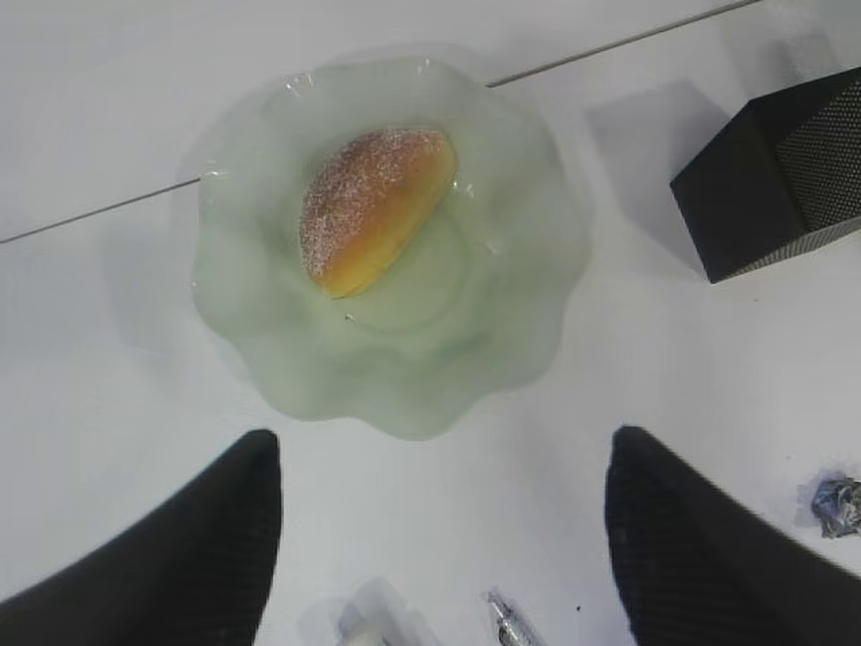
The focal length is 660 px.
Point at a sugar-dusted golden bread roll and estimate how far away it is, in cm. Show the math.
Position in the image: (374, 194)
Edge pixels: (310, 275), (425, 129)
Span in pixels = sqrt((425 - 310)**2 + (275 - 129)**2) = 186 px
Physical span ~ 10.7 cm
Depth = focal length * physical span / span in pixels = 660 * 10.7 / 186 = 38.0 cm
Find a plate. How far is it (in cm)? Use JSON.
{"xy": [459, 323], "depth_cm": 40.9}
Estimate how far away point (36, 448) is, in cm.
39.4
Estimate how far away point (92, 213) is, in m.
0.427
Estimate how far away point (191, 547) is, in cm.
8.1
